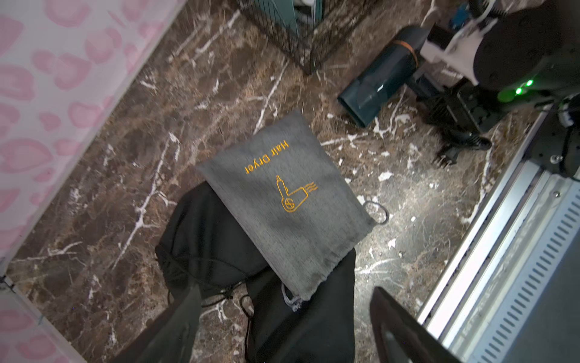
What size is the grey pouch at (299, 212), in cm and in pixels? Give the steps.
Physical size: about 23.6 cm
Opposite edges: (248, 139), (336, 265)
Apparent size = sqrt((336 - 248)^2 + (265 - 139)^2) = 154 px
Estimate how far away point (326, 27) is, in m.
0.41
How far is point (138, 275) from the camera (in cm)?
39.7
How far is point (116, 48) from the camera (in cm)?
42.4
